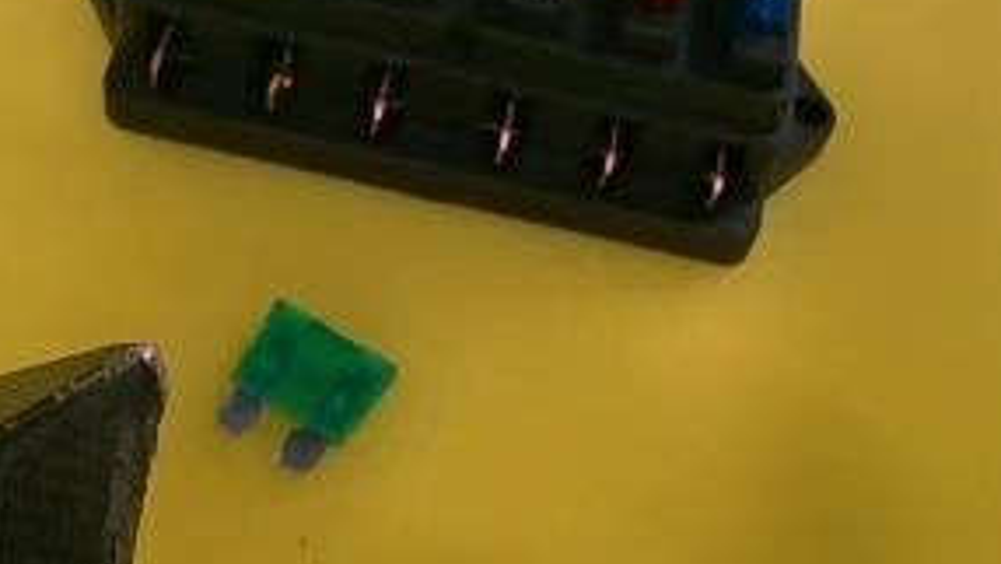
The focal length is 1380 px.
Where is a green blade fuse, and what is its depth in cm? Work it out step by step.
Pixel: (309, 373)
Edges: (242, 357), (360, 426)
Size in pixels = √((360 − 242)² + (426 − 357)²) = 137 px
Real size ≈ 1.7 cm
Distance = focal length × real size / size in pixels = 1380 × 1.7 / 137 = 17.1 cm
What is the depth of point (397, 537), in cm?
16.6
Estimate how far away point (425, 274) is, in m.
0.189
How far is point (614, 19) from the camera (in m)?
0.178
